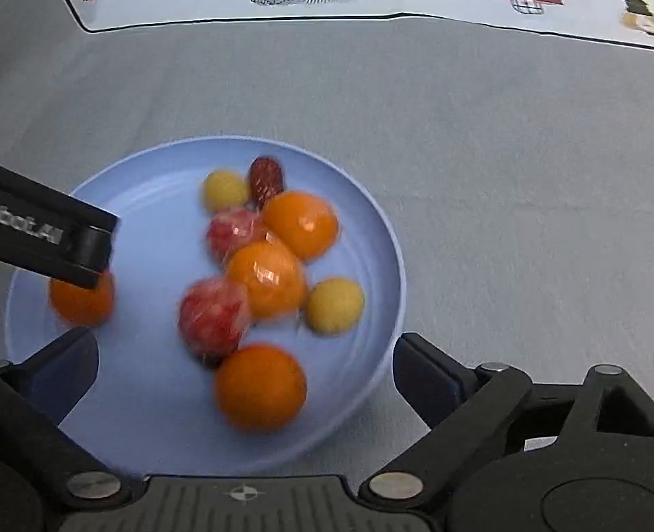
Report the point-to-point distance between the blurred orange at pixel <79, 302> and the red wrapped fruit at pixel <213, 316>.
Answer:
Approx. 75 mm.
Which has the larger depth value, the red wrapped fruit at pixel <213, 316> or the yellow-green fruit at pixel <225, 189>?
Answer:
The yellow-green fruit.
The oranges at pixel <267, 273> or the light-blue plate at pixel <141, 208>: which one is nearer the camera?
Answer:
The oranges.
